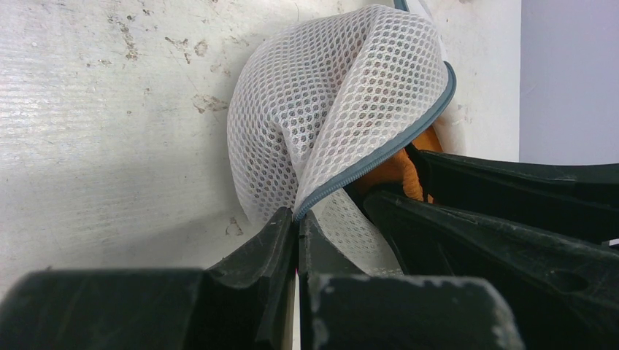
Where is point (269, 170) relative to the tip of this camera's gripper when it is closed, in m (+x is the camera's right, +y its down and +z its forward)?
(-0.014, -0.021, 0.007)

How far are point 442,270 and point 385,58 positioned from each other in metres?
0.094

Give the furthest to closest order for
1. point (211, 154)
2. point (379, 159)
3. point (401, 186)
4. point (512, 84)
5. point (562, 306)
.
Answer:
point (512, 84), point (211, 154), point (401, 186), point (379, 159), point (562, 306)

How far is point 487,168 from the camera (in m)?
0.151

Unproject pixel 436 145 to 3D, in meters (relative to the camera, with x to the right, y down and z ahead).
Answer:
(0.087, -0.023, 0.214)

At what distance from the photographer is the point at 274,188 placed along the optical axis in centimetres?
15.9

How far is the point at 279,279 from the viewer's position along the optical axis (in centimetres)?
8.1

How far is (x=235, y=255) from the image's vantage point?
0.088 metres

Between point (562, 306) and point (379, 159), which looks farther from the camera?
point (379, 159)

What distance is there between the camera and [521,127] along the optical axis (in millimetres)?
648

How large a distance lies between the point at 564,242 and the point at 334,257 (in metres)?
0.081

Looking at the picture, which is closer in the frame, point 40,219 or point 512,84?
point 40,219

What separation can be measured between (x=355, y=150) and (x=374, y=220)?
40 millimetres

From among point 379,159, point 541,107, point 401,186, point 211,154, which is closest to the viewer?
point 379,159

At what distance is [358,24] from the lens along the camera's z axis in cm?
15.2

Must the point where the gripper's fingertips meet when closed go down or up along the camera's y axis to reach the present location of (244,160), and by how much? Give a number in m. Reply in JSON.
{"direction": "up", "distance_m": 0.027}

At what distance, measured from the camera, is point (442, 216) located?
126 mm

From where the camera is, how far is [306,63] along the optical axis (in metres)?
0.156

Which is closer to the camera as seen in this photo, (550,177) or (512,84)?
(550,177)

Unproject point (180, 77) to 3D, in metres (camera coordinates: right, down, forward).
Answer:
(-0.072, -0.057, 0.178)

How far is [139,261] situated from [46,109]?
0.085m

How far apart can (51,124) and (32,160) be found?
1.8cm

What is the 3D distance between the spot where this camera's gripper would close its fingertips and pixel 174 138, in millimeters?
85

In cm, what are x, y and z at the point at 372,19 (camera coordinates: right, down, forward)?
(3.1, -7.6, 14.9)

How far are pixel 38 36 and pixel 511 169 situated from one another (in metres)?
0.221

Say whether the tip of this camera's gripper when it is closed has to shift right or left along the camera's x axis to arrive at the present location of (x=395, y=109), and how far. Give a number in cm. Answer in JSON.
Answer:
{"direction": "right", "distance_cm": 4.4}

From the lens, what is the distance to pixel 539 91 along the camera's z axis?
623 millimetres
